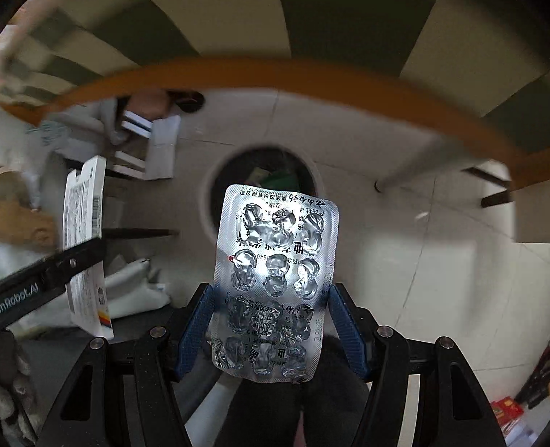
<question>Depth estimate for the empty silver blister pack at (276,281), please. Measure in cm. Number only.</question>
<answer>10.9</answer>
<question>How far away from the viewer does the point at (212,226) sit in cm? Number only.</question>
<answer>43.3</answer>
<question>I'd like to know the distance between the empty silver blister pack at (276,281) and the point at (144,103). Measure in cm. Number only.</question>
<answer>88.3</answer>
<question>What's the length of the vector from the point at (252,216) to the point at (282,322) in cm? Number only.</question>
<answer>5.7</answer>
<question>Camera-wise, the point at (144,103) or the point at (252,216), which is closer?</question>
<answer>point at (252,216)</answer>
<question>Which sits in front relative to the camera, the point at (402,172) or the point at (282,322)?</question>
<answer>point at (282,322)</answer>
